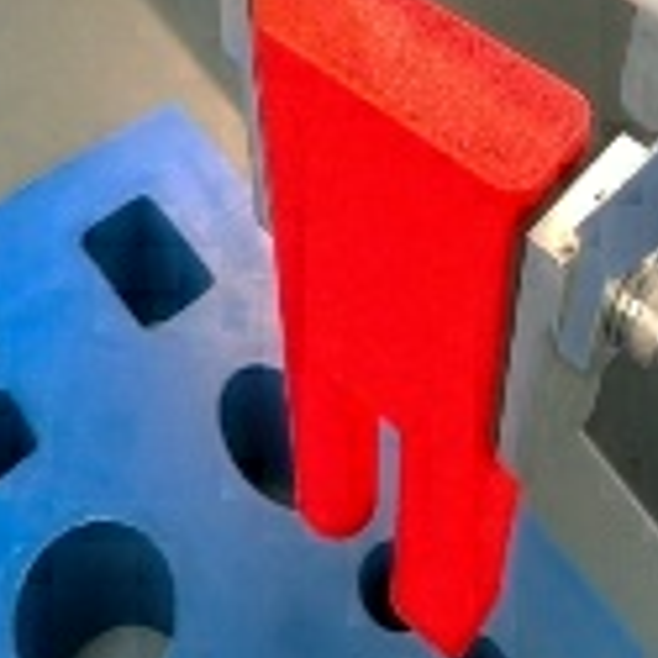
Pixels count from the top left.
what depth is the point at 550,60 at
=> 30.2 centimeters.
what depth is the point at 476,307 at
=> 11.7 centimeters.
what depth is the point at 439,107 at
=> 11.2 centimeters.
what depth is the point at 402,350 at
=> 13.3 centimeters.
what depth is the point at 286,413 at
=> 27.5 centimeters.
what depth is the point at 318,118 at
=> 12.2 centimeters.
